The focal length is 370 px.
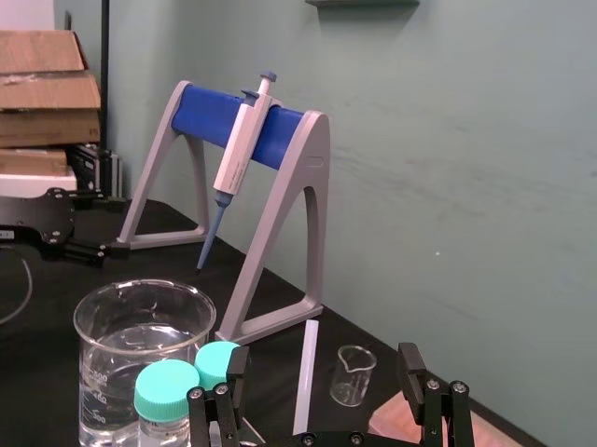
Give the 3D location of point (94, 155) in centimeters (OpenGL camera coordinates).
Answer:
(-88.3, 31.3, -155.2)

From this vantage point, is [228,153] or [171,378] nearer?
[171,378]

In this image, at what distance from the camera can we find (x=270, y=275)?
1.989ft

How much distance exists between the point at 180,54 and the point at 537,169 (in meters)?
1.123

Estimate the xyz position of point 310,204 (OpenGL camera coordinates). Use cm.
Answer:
(0.9, 3.0, -44.0)

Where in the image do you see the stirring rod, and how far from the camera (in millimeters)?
[307, 372], 189 millimeters

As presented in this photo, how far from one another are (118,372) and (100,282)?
31.2 centimetres

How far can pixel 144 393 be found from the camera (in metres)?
0.190

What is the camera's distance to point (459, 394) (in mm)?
146

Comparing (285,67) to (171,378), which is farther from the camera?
(285,67)

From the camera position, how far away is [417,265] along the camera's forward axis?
726 mm

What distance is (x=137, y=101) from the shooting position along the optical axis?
147.2 cm

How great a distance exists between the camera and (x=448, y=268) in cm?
68.4

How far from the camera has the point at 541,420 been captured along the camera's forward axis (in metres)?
0.603

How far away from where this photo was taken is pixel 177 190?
4.434 ft

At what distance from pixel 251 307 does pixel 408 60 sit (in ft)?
1.766

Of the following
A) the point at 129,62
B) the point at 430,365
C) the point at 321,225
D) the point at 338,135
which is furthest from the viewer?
the point at 129,62

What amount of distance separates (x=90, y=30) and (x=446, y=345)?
209.0cm
